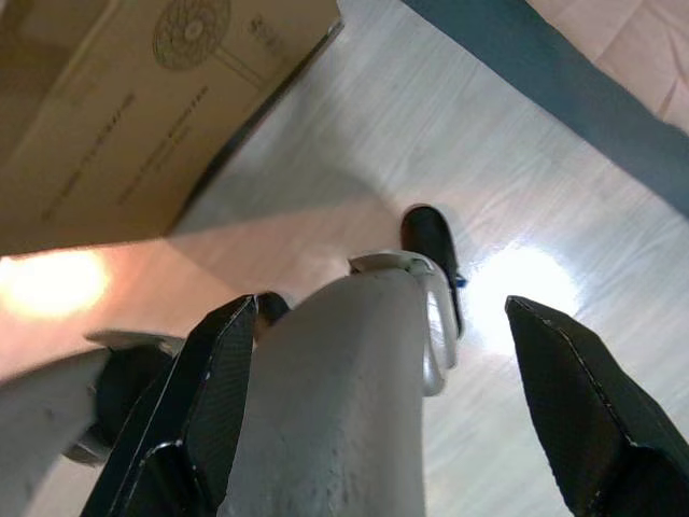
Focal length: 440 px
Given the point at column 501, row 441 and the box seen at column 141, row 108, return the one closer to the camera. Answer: the box seen at column 141, row 108
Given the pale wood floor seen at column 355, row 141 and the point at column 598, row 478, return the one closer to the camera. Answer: the point at column 598, row 478
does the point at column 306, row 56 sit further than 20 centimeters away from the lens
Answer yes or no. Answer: yes
